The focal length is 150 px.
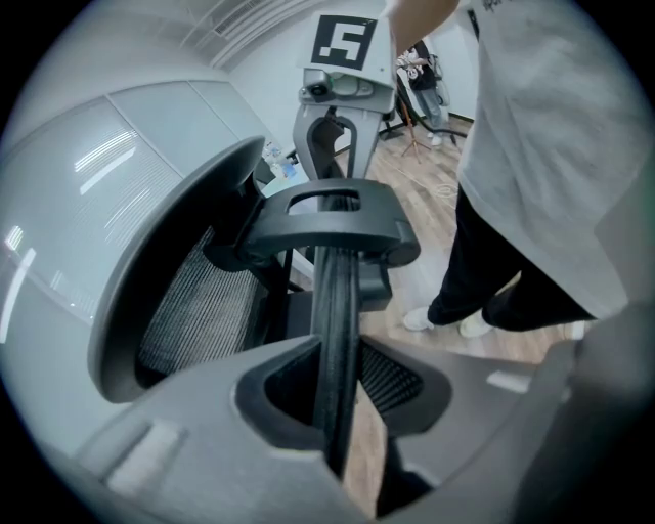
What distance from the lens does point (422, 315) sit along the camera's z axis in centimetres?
83.2

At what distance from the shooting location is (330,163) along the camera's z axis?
19.8cm

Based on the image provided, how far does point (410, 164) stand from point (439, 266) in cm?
157.2

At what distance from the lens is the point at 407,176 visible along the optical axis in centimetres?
164.1

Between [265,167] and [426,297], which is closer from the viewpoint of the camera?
[426,297]

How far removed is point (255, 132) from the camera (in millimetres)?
2002

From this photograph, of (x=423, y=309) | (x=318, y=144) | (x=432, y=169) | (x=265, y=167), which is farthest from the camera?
(x=265, y=167)

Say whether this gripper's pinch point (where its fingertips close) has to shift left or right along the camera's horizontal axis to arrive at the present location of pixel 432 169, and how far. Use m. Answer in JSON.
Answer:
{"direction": "right", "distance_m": 1.221}

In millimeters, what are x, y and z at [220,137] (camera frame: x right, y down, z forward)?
(-1315, -1488, 1322)

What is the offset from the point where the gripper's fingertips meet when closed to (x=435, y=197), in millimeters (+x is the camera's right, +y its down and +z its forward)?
(1033, -688, 1179)

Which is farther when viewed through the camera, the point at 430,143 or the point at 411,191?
the point at 430,143

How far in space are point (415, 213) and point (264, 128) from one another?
3.114 metres

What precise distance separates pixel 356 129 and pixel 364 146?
22 millimetres

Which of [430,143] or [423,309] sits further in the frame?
[430,143]

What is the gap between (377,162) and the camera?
2.158m

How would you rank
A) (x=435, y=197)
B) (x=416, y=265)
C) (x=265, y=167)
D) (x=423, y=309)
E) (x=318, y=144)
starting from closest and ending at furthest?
(x=318, y=144)
(x=423, y=309)
(x=416, y=265)
(x=435, y=197)
(x=265, y=167)

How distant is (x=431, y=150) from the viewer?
1682 millimetres

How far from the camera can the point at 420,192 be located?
141.3 centimetres

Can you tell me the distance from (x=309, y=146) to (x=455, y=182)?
183.7 cm

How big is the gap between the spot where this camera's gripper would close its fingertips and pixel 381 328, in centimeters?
101.6

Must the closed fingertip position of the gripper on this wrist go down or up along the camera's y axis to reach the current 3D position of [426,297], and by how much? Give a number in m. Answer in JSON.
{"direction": "down", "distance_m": 0.191}

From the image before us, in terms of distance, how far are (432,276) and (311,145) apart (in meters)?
1.130

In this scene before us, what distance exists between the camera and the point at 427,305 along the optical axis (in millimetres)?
898

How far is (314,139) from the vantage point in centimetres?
16.4

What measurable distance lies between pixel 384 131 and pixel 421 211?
8.777ft

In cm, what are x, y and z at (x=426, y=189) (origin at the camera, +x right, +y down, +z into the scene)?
(101.5, -75.4, 139.2)

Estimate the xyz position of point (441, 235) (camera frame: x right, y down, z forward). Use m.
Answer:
(0.899, -0.204, 1.079)
